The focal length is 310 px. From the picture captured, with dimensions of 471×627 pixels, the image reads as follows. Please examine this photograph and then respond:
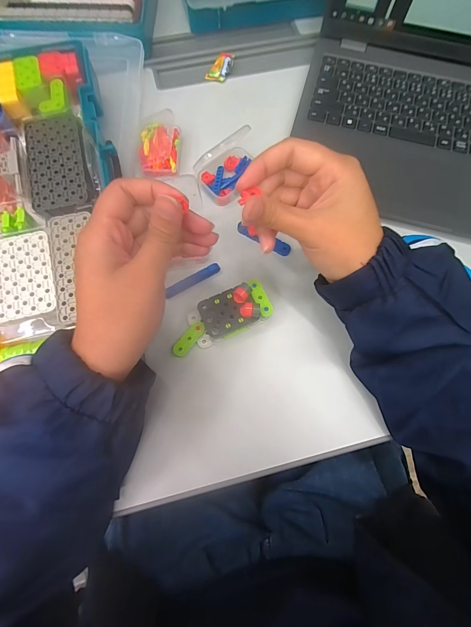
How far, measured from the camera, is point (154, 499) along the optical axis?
0.837 ft

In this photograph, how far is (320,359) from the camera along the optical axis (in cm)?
29.1

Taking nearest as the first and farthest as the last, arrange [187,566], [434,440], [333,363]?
[434,440] < [333,363] < [187,566]

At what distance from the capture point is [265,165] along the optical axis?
0.21m

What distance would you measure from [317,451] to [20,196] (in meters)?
0.36

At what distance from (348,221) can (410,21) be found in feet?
1.13

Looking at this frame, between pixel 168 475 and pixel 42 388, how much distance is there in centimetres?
13.7

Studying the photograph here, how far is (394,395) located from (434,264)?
108 millimetres

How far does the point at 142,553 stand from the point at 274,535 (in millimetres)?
162

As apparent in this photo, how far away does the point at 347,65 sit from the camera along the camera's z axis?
1.227 feet

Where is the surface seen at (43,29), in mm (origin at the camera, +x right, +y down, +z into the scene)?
(-225, -334, 359)

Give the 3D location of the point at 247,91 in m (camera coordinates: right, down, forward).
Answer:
(0.015, -0.277, 0.380)

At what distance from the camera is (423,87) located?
0.36m

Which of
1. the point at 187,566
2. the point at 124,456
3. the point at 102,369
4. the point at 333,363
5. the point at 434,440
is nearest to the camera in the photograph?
the point at 102,369

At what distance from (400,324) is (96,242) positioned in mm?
202

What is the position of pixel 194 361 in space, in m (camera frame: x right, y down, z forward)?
(-0.039, 0.046, 0.288)

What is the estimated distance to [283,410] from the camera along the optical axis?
0.919 feet

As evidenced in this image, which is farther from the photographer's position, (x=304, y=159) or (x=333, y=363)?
(x=333, y=363)

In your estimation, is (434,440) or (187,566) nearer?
(434,440)

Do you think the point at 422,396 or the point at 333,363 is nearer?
the point at 422,396

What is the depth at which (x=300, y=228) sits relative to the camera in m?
0.21

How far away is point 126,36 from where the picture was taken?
365 millimetres

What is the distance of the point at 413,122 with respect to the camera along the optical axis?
0.35 metres
